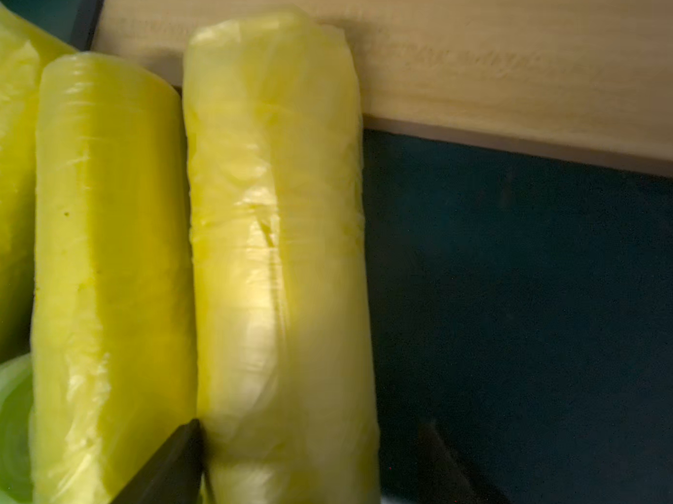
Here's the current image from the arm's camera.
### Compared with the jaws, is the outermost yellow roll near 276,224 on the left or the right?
left

